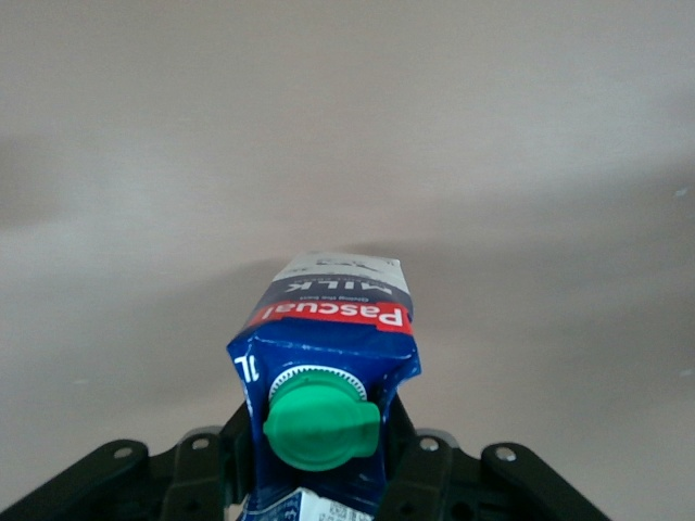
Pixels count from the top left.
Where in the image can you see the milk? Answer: (332, 326)
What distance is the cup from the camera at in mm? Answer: Not visible
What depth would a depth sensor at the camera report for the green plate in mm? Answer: Not in this picture
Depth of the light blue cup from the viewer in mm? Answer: Not in this picture
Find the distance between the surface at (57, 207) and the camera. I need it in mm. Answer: Approximately 372 millimeters
